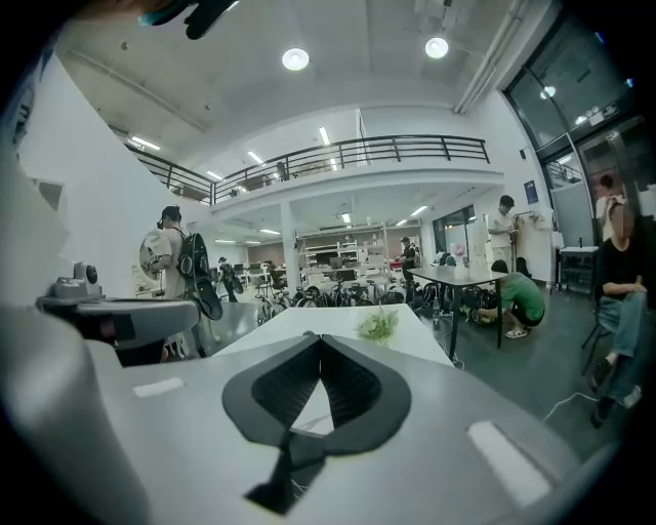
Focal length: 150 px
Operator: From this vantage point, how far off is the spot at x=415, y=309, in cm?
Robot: Around 228.4 centimeters
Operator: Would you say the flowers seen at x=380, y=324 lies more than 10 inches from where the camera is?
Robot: Yep
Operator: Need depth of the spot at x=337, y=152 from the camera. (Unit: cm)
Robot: Around 336.3 centimeters
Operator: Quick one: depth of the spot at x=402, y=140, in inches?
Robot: Around 111.4 inches
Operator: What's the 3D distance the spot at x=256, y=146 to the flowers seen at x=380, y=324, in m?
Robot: Around 6.870 meters
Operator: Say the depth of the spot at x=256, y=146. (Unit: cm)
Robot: Around 483.9 centimeters
